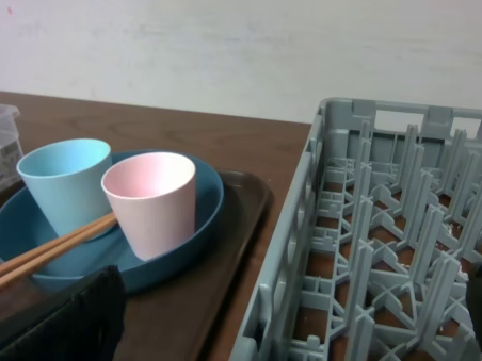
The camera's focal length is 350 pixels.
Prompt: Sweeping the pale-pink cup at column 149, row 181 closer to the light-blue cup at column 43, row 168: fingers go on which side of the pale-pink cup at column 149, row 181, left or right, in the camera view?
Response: Right

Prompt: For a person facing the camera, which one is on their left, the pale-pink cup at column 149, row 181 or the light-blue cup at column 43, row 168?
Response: The pale-pink cup

